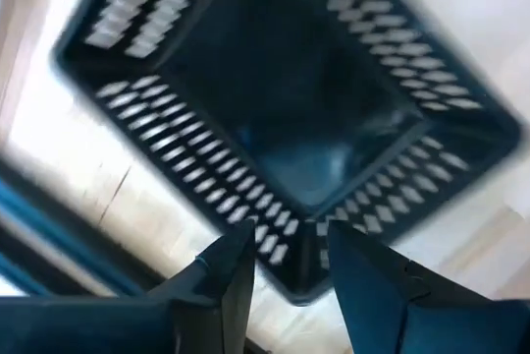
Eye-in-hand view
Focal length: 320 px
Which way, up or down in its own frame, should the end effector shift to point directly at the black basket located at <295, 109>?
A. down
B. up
B.
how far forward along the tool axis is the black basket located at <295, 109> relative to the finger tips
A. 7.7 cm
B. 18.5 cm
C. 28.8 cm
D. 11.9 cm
A.
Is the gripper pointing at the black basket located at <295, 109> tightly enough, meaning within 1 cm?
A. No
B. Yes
A.
